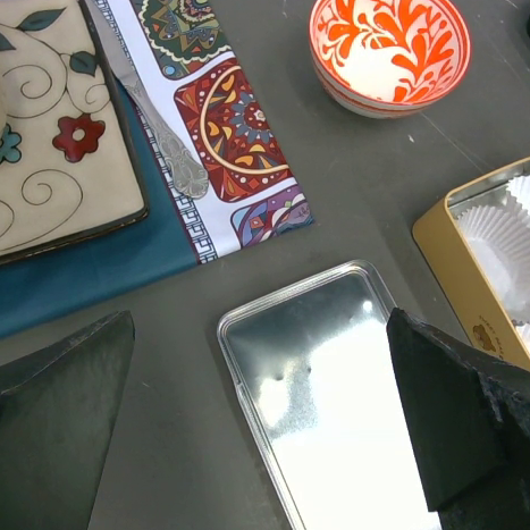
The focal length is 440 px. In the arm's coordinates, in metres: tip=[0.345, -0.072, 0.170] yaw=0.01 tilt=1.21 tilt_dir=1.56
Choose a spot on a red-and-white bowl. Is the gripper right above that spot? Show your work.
Red-and-white bowl: at (392, 51)
Spot straight below the gripper: (248, 369)
Gap right in the picture ≈ 0.112 m
Gap up in the picture ≈ 0.244 m
Picture right, in the arm's axes = (cos(yaw), sin(yaw)) = (cos(0.01), sin(0.01)) = (1.000, 0.010)
Picture up, in the arm's axes = (-sin(yaw), cos(yaw)) = (-0.010, 1.000)
Move = gap right · picture right + gap up · picture up = 0.112 · (1.000, 0.010) + 0.244 · (-0.010, 1.000) = (0.110, 0.245) m
New position = tip + move = (0.345, -0.072) + (0.110, 0.245) = (0.455, 0.173) m
Distance to move = √(0.110² + 0.245²) = 0.269 m
Lined up (within 0.02 m)? 0.269 ≥ 0.02, so no
